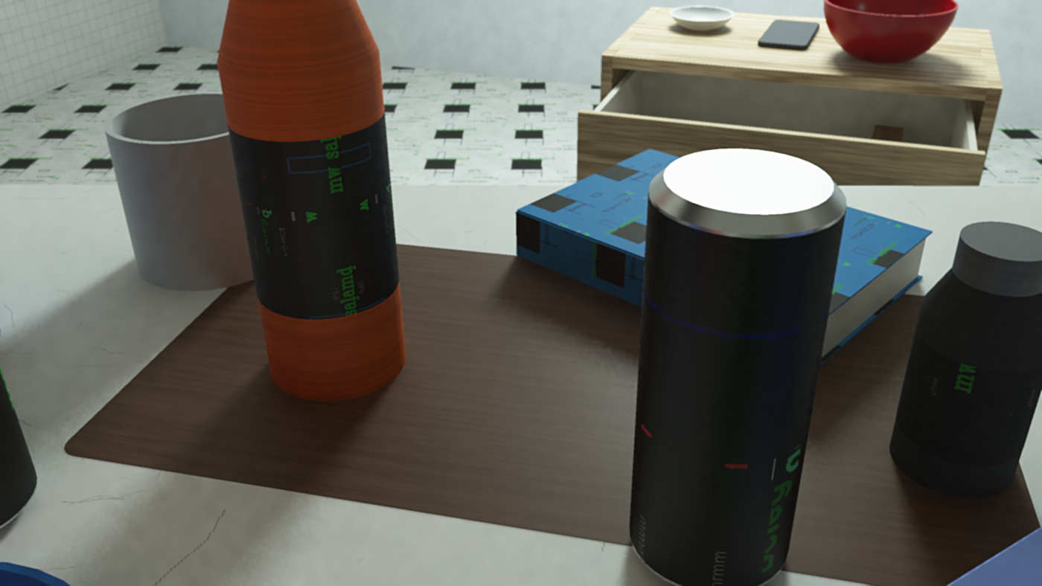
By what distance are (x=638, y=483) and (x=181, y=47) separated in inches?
160.88

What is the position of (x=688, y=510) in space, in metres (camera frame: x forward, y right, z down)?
(0.287, 0.051, 0.066)

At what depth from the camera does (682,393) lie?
0.269 metres

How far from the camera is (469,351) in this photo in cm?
43.2

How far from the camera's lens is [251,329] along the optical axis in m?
0.452

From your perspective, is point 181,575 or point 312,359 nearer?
point 181,575

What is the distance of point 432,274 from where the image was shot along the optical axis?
49.7 centimetres

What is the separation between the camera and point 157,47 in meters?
3.947

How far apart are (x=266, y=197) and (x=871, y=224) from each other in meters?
0.299

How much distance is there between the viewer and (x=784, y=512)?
29.2cm

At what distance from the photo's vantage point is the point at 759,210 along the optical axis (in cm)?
24.1

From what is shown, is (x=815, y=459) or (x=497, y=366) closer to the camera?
(x=815, y=459)

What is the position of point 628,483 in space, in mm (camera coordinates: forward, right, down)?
(352, 40, 71)

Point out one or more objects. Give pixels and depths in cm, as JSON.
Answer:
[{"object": "bottle", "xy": [974, 366], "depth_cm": 31.8}, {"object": "mug", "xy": [180, 192], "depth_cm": 45.8}]

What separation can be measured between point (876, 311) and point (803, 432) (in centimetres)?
19.8

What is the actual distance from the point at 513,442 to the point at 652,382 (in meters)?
0.110

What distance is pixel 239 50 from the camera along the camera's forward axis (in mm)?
335

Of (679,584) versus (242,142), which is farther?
(242,142)
